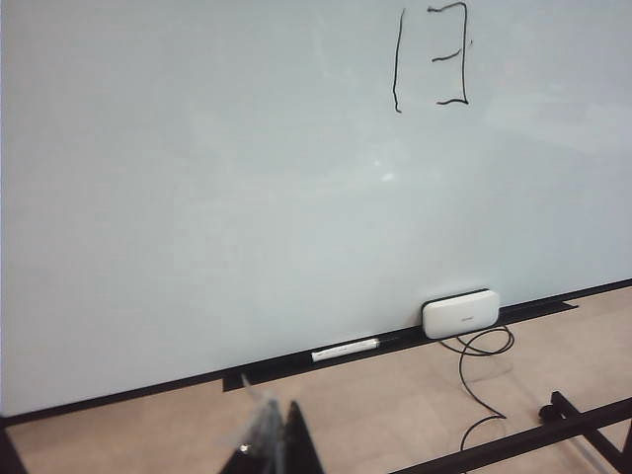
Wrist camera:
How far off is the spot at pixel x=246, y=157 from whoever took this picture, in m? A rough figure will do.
0.56 m
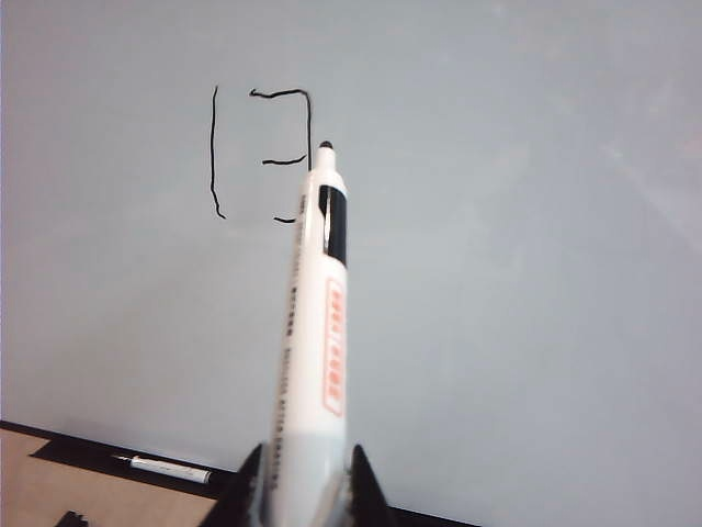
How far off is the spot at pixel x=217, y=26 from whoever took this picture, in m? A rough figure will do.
0.40 m
